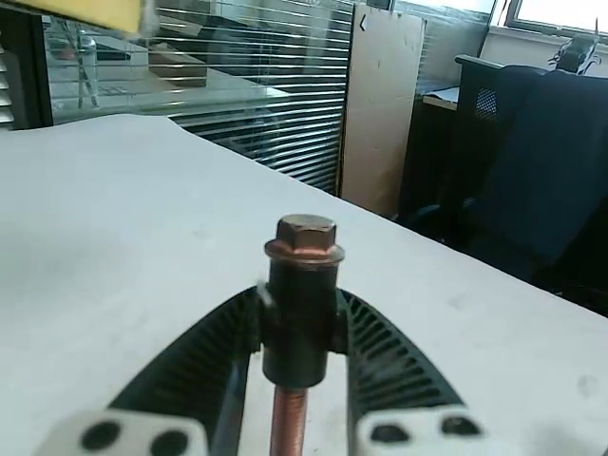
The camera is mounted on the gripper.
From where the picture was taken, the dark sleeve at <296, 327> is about 12.0 cm away.
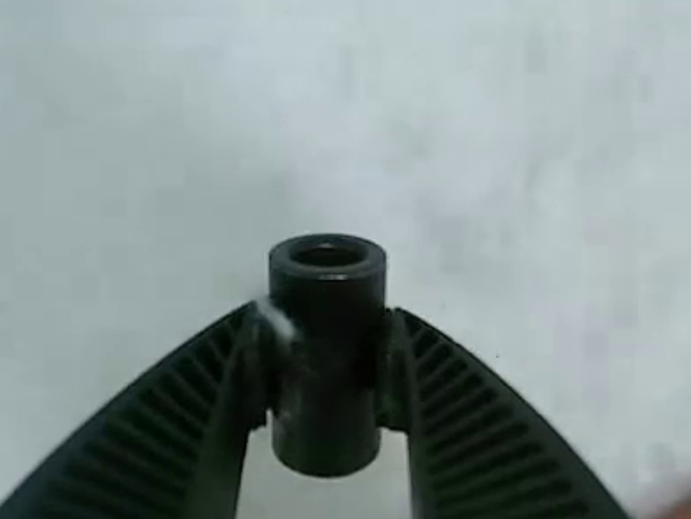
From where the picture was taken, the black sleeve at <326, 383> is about 12.5 cm away.
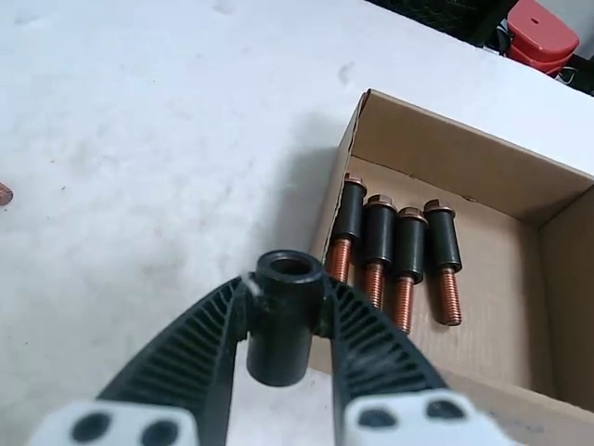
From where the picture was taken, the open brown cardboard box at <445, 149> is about 25.3 cm away.
